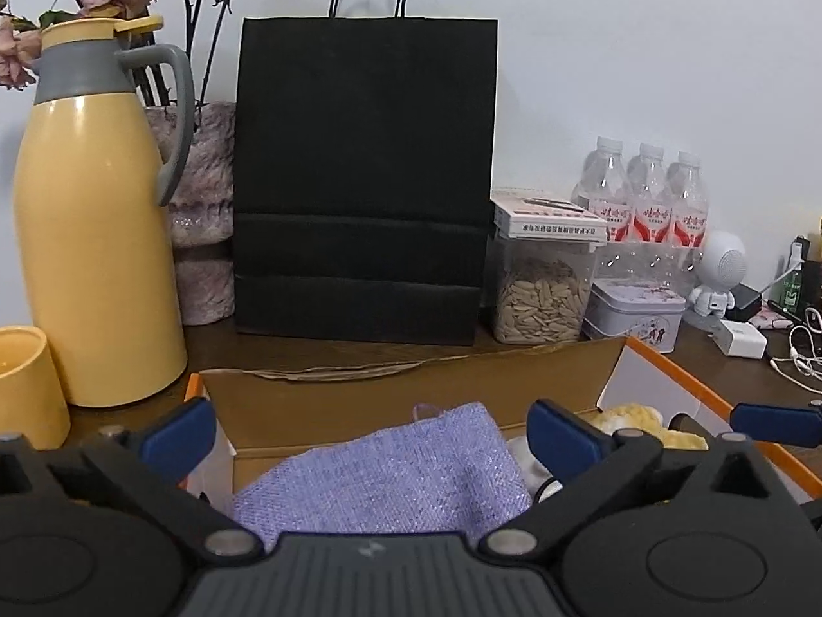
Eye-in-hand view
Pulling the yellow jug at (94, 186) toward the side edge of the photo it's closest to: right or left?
Left.
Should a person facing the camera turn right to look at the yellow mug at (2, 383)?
Yes.
